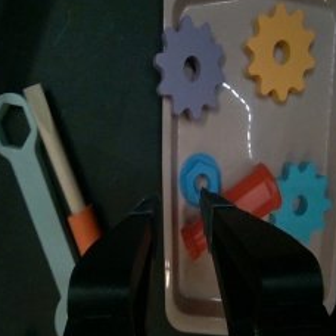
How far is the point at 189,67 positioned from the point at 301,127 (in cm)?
8.7

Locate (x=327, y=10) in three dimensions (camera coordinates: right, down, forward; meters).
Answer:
(0.109, -0.080, 0.157)

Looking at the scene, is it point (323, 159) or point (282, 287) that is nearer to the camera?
point (282, 287)

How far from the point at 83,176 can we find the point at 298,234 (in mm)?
157

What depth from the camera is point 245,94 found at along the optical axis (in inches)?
6.34

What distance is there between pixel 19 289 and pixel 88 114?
114 mm

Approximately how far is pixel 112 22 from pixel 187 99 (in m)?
0.063

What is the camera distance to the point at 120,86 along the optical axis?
0.158 m

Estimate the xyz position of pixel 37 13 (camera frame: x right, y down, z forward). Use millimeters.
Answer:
(-85, -75, 151)

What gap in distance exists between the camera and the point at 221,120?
16.2cm

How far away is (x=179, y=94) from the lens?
0.481 feet

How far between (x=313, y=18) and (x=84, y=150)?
6.77 inches

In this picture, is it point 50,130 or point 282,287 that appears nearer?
point 282,287

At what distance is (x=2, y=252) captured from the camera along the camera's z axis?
0.556 ft

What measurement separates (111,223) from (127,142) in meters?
0.046

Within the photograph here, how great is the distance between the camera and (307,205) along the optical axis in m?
0.163

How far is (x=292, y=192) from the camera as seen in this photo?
16.1 cm

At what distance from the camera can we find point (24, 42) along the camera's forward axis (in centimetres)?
15.3

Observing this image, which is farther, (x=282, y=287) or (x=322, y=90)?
(x=322, y=90)

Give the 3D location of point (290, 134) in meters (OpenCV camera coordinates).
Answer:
(0.088, -0.018, 0.165)

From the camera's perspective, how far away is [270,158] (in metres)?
0.166
